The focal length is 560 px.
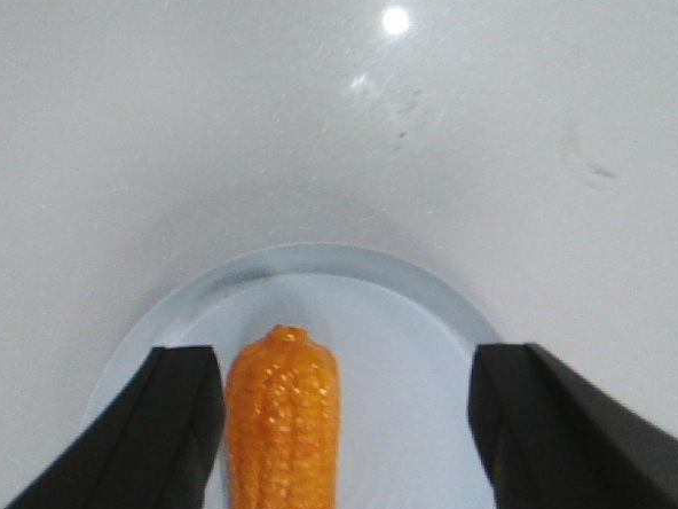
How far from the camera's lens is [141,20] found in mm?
242

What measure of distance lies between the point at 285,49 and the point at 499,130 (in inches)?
3.98

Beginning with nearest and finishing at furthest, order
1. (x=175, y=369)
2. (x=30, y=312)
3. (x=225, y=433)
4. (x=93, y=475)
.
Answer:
(x=93, y=475), (x=175, y=369), (x=225, y=433), (x=30, y=312)

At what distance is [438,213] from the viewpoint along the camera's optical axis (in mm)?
246

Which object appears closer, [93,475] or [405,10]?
[93,475]

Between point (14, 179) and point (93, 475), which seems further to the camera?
point (14, 179)

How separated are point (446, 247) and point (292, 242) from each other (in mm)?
66

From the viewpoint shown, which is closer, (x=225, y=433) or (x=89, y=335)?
(x=225, y=433)

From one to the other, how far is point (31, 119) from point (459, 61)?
7.35 inches

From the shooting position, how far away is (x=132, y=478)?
0.08m

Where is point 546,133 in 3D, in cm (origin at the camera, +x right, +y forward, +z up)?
(9.2, 25.2, 5.4)

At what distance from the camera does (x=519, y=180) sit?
25.0 cm

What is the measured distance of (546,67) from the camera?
254 millimetres

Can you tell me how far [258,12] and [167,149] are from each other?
0.238 feet

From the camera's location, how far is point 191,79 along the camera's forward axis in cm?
24.3

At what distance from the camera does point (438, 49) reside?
251mm

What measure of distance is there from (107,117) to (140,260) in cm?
6.3

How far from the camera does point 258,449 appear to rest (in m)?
0.19

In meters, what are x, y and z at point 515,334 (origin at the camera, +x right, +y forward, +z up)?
(0.076, 0.245, -0.034)

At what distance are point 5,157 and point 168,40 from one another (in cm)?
8.4

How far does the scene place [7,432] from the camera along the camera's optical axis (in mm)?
229

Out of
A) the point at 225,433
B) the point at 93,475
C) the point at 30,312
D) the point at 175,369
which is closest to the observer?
the point at 93,475

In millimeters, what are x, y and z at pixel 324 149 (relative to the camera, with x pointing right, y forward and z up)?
(-6, 245, 46)
